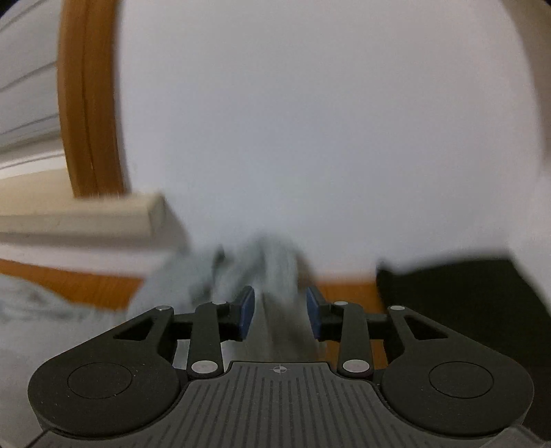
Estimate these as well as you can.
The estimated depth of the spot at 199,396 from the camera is 0.050 m.
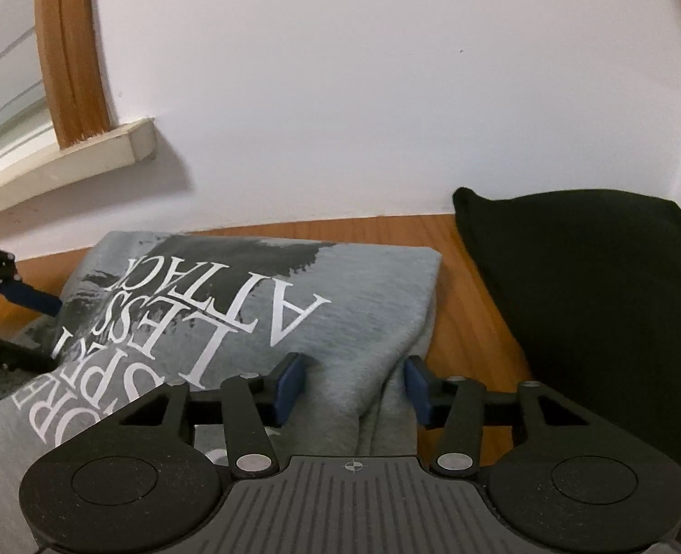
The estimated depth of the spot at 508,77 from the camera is 0.196 m.
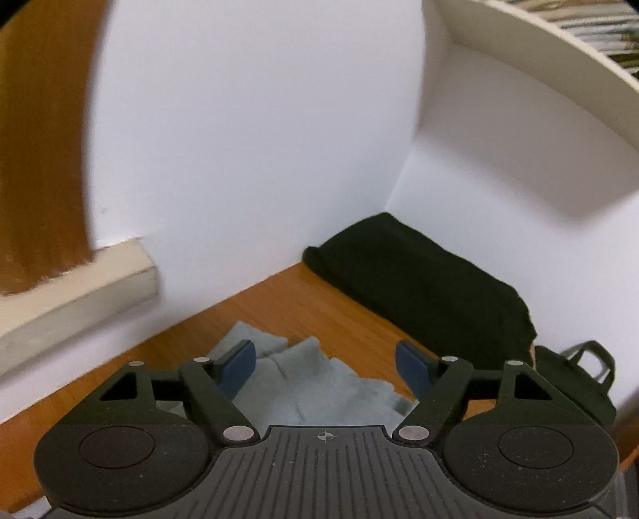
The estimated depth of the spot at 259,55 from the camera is 0.180 m.
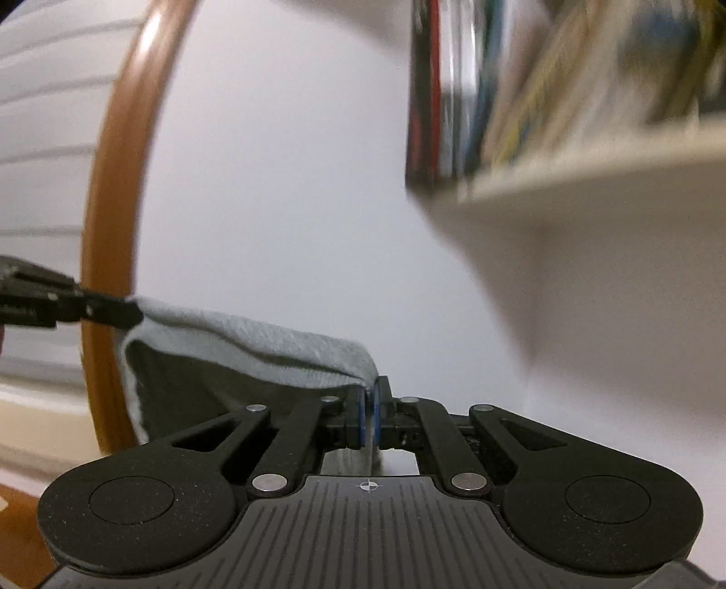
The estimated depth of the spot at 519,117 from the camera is 0.317 m.
